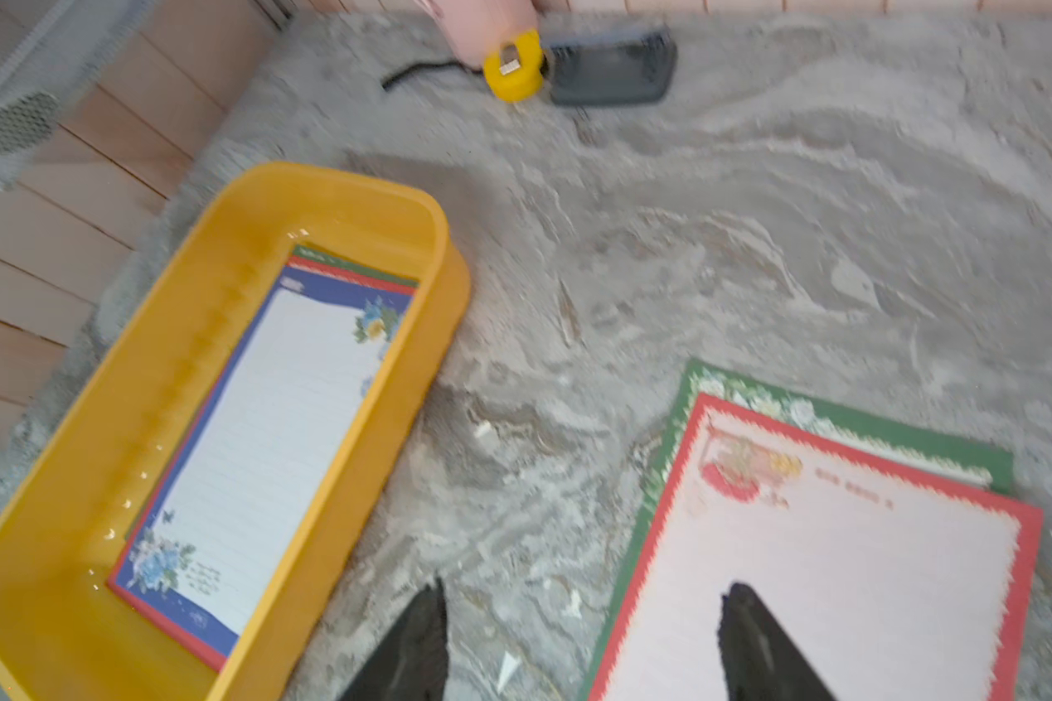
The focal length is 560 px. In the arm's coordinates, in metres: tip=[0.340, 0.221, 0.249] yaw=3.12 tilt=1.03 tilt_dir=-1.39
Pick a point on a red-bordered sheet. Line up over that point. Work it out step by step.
Red-bordered sheet: at (811, 586)
Going straight down, the gripper lands at: (727, 644)
Error right in the image ≈ 0.044 m
Error up in the image ≈ 0.025 m
Image right, in the arm's axes = (cos(yaw), sin(yaw)) = (cos(3.12), sin(3.12)) = (-1.000, 0.022)
Image up, in the arm's axes = (-sin(yaw), cos(yaw)) = (-0.022, -1.000)
Move = error right × image right + error up × image up = 0.044 × (-1.000, 0.022) + 0.025 × (-0.022, -1.000) = (-0.045, -0.024) m
Target = tip + move = (0.340, 0.221) + (-0.045, -0.024) = (0.295, 0.197) m
Length of the move = √((-0.045)² + (-0.024)²) = 0.051 m
Lined up to begin with (within 0.02 m)? 0.051 ≥ 0.02, so no
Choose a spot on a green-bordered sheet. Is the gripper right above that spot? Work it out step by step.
Green-bordered sheet: at (858, 423)
Going straight down, the gripper lands at: (727, 644)
Error right in the image ≈ 0.083 m
Error up in the image ≈ 0.100 m
Image right, in the arm's axes = (cos(yaw), sin(yaw)) = (cos(3.12), sin(3.12)) = (-1.000, 0.022)
Image up, in the arm's axes = (-sin(yaw), cos(yaw)) = (-0.022, -1.000)
Move = error right × image right + error up × image up = 0.083 × (-1.000, 0.022) + 0.100 × (-0.022, -1.000) = (-0.085, -0.098) m
Target = tip + move = (0.340, 0.221) + (-0.085, -0.098) = (0.255, 0.123) m
Length of the move = √((-0.085)² + (-0.098)²) = 0.130 m
Lined up (within 0.02 m)? 0.130 ≥ 0.02, so no
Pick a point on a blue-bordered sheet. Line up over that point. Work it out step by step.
Blue-bordered sheet: at (270, 440)
Going straight down, the gripper lands at: (727, 644)
Error right in the image ≈ -0.321 m
Error up in the image ≈ 0.122 m
Image right, in the arm's axes = (cos(yaw), sin(yaw)) = (cos(3.12), sin(3.12)) = (-1.000, 0.022)
Image up, in the arm's axes = (-sin(yaw), cos(yaw)) = (-0.022, -1.000)
Move = error right × image right + error up × image up = -0.321 × (-1.000, 0.022) + 0.122 × (-0.022, -1.000) = (0.318, -0.129) m
Target = tip + move = (0.340, 0.221) + (0.318, -0.129) = (0.658, 0.092) m
Length of the move = √(0.318² + (-0.129)²) = 0.343 m
Lined up to begin with (within 0.02 m)? 0.343 ≥ 0.02, so no
